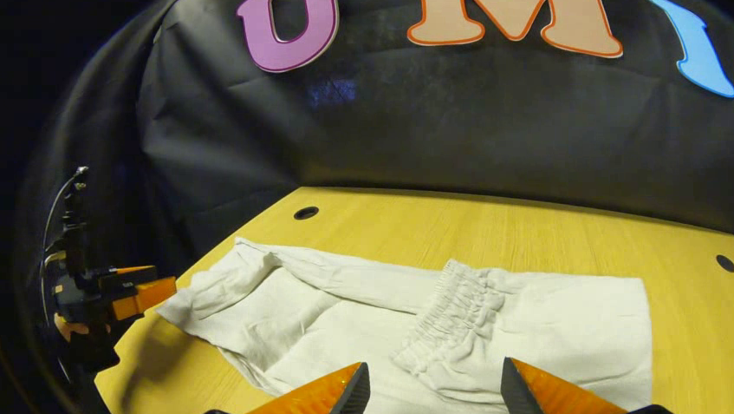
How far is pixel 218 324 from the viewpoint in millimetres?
287

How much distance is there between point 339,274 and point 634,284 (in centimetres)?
36.6

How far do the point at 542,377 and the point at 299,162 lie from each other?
2.117 ft

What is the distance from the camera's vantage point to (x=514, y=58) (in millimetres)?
351

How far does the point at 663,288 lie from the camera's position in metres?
0.19

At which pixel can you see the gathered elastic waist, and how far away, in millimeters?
[451,314], 217 millimeters

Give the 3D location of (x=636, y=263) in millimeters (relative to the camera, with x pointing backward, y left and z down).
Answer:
(-254, -387, 75)

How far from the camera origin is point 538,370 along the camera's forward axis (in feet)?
0.31

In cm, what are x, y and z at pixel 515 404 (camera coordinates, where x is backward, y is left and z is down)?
(-8.4, -6.5, 10.4)

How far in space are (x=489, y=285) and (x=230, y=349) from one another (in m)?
0.30

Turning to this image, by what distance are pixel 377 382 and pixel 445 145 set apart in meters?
0.45

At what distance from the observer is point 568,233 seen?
35.9 cm

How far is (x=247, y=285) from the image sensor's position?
351 millimetres

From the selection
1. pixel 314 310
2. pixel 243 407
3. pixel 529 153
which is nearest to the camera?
pixel 243 407

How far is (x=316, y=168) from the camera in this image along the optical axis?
2.101 ft

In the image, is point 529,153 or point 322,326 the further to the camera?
point 529,153

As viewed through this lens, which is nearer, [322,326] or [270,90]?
[322,326]

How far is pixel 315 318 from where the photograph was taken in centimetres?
29.8

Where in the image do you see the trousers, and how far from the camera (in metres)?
(431,340), 0.205 metres
